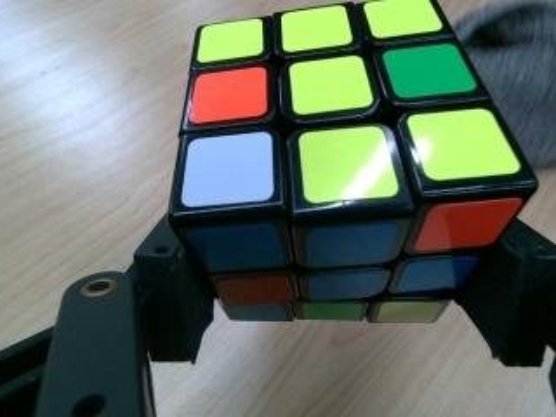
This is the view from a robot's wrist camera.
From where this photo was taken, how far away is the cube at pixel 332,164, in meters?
0.068 m
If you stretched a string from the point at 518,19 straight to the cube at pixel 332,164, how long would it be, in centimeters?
20.9 cm
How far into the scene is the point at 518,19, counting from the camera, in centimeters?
20.4 cm
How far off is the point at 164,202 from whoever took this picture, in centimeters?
19.7 cm
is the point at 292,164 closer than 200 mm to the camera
Yes
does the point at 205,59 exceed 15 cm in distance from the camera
No
